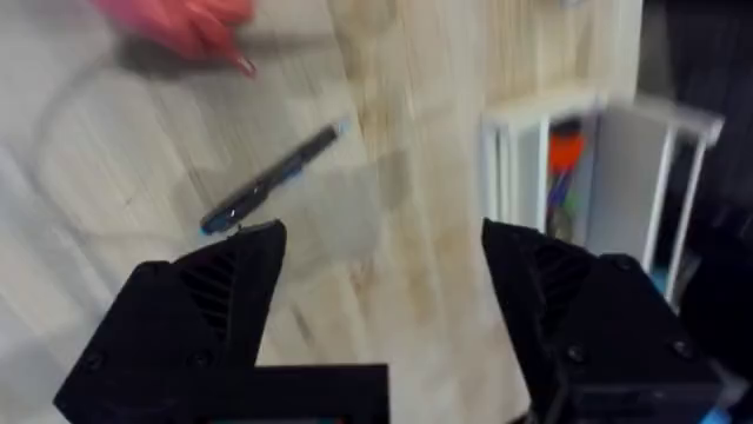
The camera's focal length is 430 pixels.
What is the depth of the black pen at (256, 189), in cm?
33.6
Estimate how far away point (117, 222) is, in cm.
31.1
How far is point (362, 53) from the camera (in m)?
0.334
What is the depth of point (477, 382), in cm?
56.4
